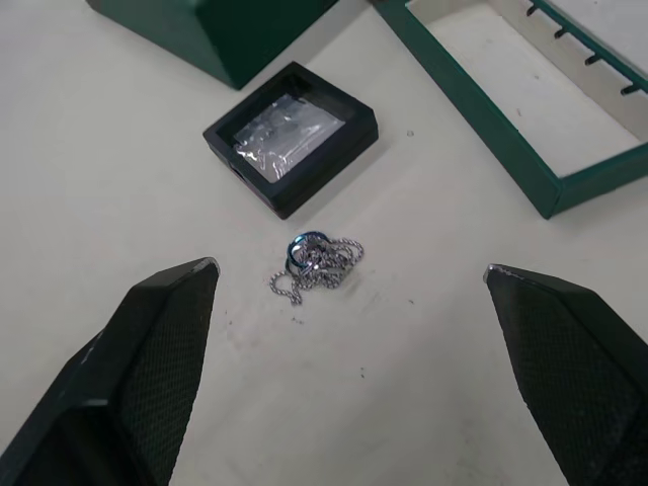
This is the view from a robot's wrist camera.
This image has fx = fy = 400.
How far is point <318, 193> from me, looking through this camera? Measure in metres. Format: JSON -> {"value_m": 0.199}
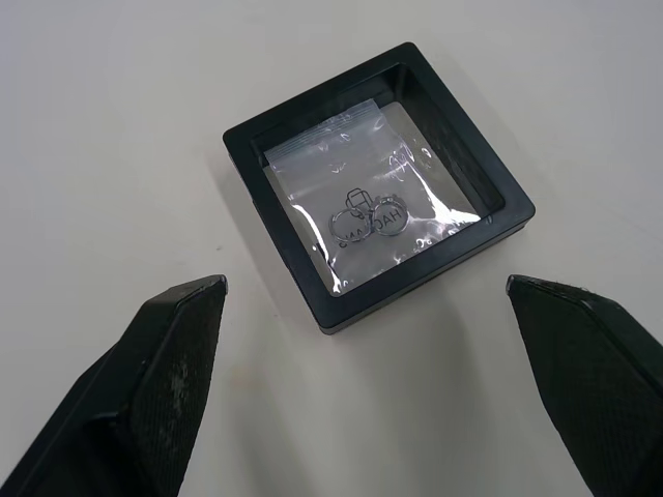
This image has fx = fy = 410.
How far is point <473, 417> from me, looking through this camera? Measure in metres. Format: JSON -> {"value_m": 0.111}
